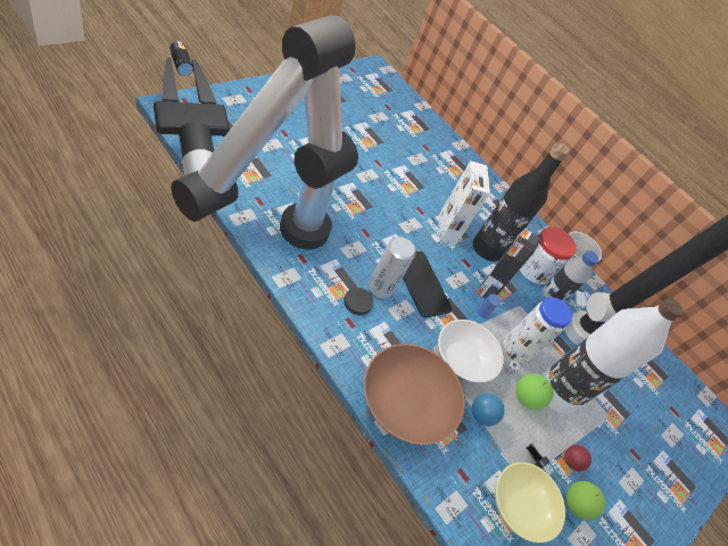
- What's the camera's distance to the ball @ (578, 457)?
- About 92.7 cm
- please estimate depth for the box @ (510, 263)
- About 104.5 cm
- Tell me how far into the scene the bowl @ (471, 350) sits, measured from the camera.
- About 104.1 cm
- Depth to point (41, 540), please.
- About 131.5 cm
